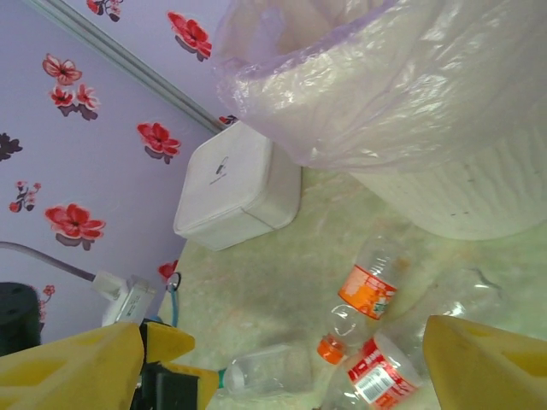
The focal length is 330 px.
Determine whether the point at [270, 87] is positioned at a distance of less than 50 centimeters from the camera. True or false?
true
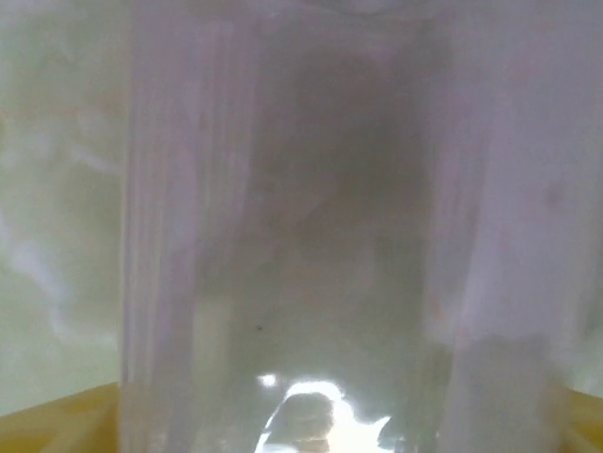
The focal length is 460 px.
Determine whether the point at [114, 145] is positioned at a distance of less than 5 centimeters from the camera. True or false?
false
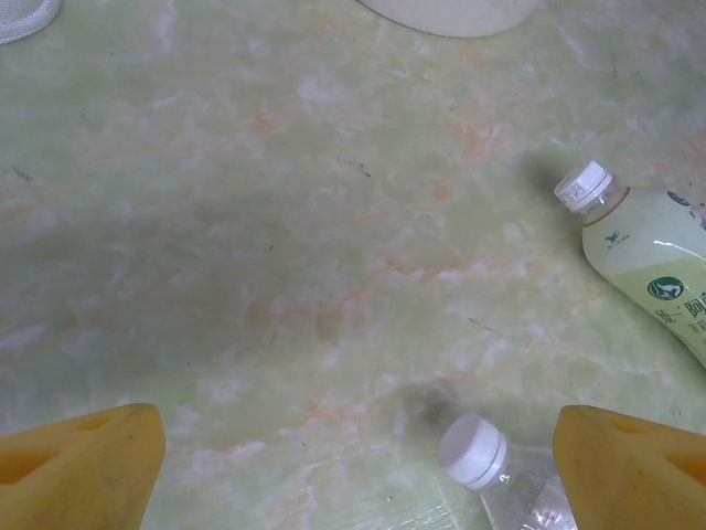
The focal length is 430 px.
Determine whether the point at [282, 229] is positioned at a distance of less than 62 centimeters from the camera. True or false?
true
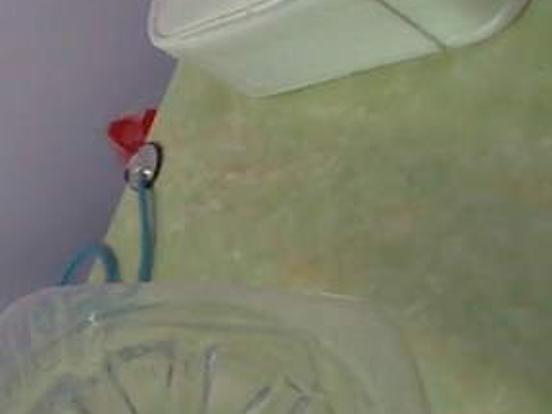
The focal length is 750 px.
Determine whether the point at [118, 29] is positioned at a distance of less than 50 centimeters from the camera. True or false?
false
